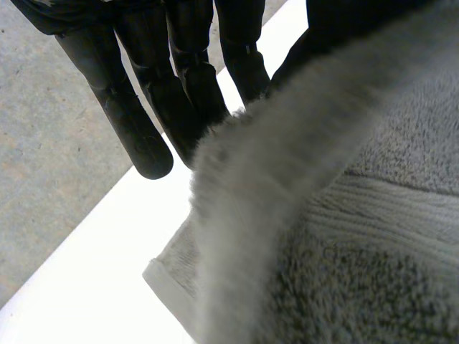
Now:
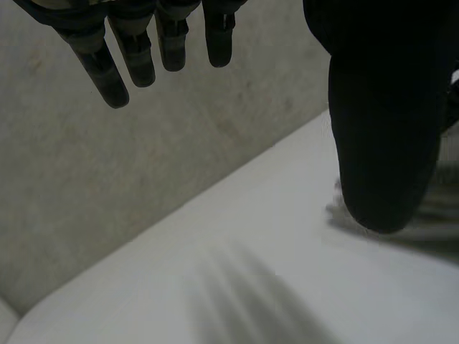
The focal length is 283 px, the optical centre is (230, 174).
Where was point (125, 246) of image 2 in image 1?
[82, 223]
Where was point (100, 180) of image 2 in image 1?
[27, 157]
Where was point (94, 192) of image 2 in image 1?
[24, 173]
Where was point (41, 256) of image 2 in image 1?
out of view
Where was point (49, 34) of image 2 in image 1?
out of view
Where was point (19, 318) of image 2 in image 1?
out of view
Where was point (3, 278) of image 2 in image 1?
out of view
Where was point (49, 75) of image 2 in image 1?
out of view
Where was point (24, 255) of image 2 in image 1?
out of view
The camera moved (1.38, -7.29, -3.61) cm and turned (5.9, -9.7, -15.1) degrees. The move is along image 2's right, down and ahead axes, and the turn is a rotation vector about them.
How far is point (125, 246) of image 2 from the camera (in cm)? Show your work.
In image 1: (82, 223)
Lens distortion: small
With the camera's turn undone = (82, 223) rotated by (-5.9, 9.7, 15.1) degrees = (126, 216)
Disparity in y = 216 - 246 = -30 px
Pixels from centre = 216 - 174 = 42 px
Depth = (focal length * move down - pixels from centre * move ahead) / disparity = (283 * (-7.29) - 42 * (-3.61)) / (-30) = (-2063.07 - (-151.62)) / (-30) = -1911.45 / (-30) = 63.7 cm
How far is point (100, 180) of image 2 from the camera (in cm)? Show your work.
In image 1: (27, 157)
Lens distortion: small
With the camera's turn undone = (27, 157) rotated by (-5.9, 9.7, 15.1) degrees = (100, 145)
Disparity in y = 145 - 180 = -35 px
Pixels from centre = 145 - 174 = -29 px
Depth = (focal length * move down - pixels from centre * move ahead) / disparity = (283 * (-7.29) - (-29) * (-3.61)) / (-35) = (-2063.07 - 104.69) / (-35) = -2167.76 / (-35) = 61.9 cm
